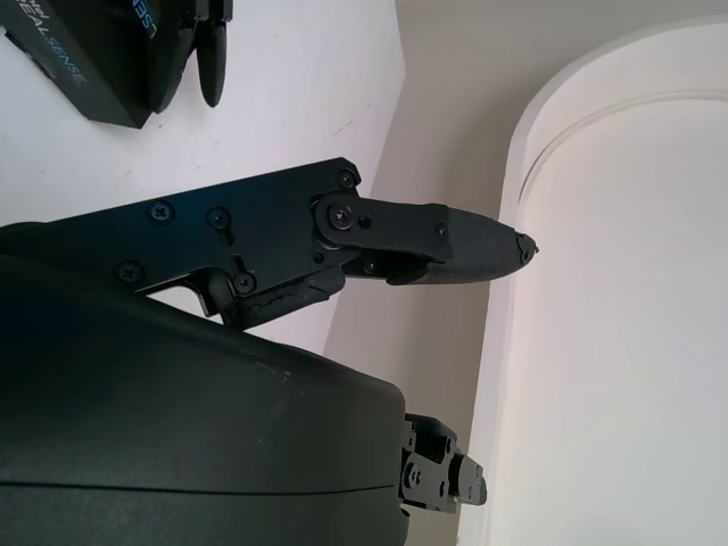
(1) the depth at pixel (x=615, y=530), in m?
Solution: Pixel (x=615, y=530) lies at roughly 0.577 m from the camera.
(2) Which of the two, pixel (x=381, y=21) or pixel (x=672, y=305), is further from the camera?
Solution: Looking at pixel (x=381, y=21) and pixel (x=672, y=305), the one further back is pixel (x=381, y=21).
(3) Distance, pixel (x=625, y=250) to pixel (x=615, y=530), in m?
Solution: Pixel (x=625, y=250) and pixel (x=615, y=530) sit about 0.399 m from each other.
